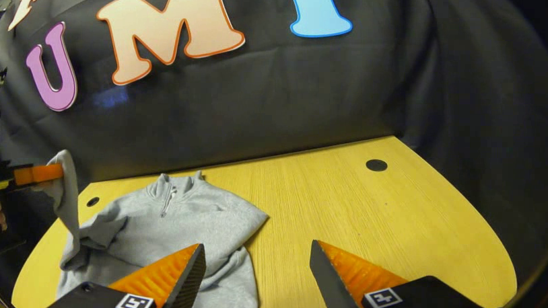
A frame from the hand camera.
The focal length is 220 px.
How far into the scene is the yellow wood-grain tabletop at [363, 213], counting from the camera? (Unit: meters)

0.377 m.

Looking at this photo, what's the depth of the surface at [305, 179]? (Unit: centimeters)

51.2 cm.

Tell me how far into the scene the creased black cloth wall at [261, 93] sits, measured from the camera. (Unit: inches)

21.1 in.

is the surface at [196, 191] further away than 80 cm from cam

No.

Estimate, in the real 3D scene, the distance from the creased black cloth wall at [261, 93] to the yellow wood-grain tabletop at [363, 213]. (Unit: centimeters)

40.1 cm.

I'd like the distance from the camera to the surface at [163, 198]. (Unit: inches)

19.3 in.

